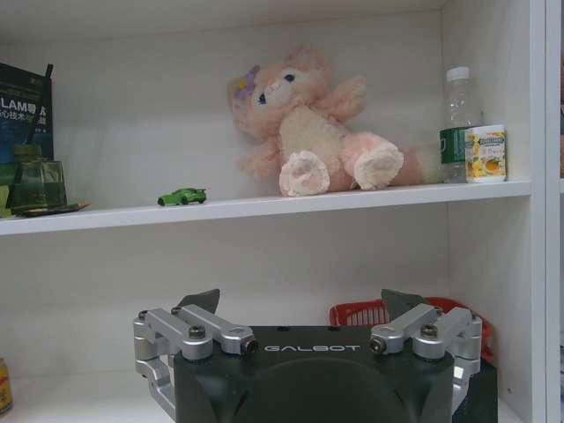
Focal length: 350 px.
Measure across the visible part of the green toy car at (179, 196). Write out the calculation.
True span ≈ 7.9 cm
Edge pixels: (157, 199), (206, 194)
Span in pixels = √((206 − 157)² + (199 − 194)²) = 49 px
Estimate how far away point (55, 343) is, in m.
0.722
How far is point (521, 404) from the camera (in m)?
0.497
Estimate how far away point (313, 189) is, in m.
0.494
